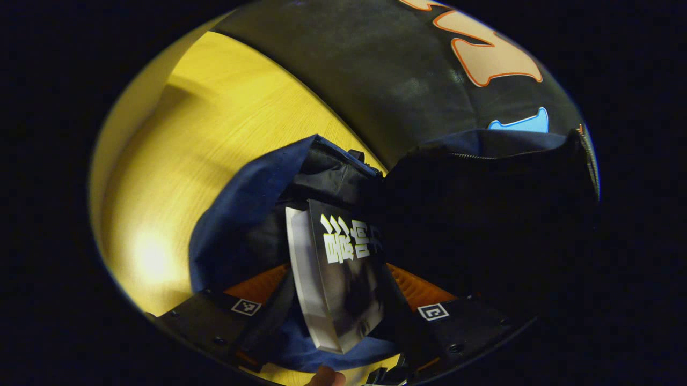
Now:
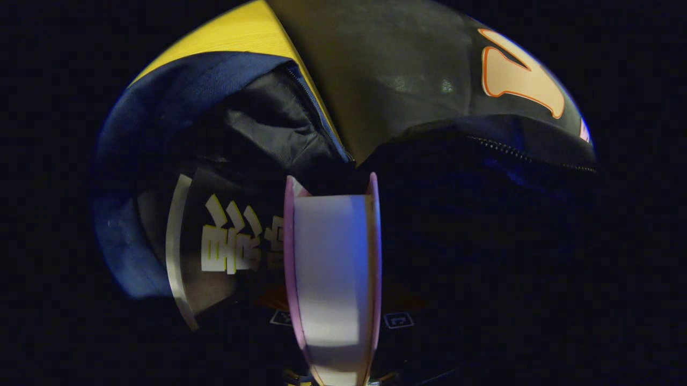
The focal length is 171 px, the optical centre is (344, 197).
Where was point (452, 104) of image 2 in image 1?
[456, 105]
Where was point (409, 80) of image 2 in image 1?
[413, 96]
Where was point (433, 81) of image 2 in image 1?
[432, 90]
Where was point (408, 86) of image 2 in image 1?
[414, 102]
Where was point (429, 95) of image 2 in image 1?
[434, 104]
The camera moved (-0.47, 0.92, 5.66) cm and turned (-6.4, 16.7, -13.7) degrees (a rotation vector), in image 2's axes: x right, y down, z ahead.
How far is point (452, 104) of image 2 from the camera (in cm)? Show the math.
In image 1: (456, 105)
Lens distortion: too large to triangulate
Depth ≈ 23.3 cm
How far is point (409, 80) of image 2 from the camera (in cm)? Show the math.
In image 1: (413, 96)
Lens distortion: too large to triangulate
Depth ≈ 22.6 cm
